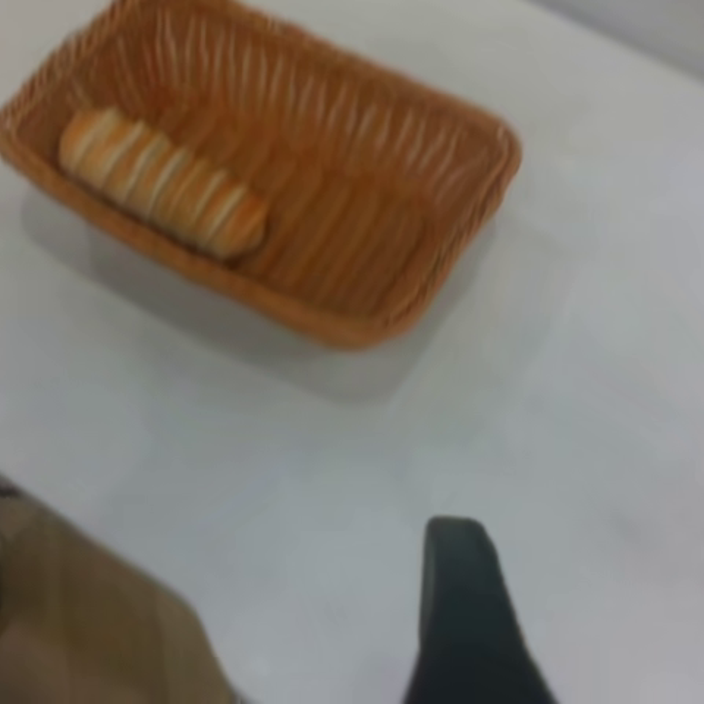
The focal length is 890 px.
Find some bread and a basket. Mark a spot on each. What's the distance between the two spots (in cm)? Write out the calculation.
Bread: at (163, 179), depth: about 57.1 cm
Basket: at (405, 176), depth: about 62.5 cm
Difference in the image plane: about 16.3 cm
Depth difference = 62.5 - 57.1 = 5.4 cm
Straight-line distance = sqrt(difference in the image plane^2 + depth difference^2) = sqrt(16.3^2 + 5.4^2) = 17.2 cm
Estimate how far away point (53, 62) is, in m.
0.574
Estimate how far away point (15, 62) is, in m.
0.698
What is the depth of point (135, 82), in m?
0.643
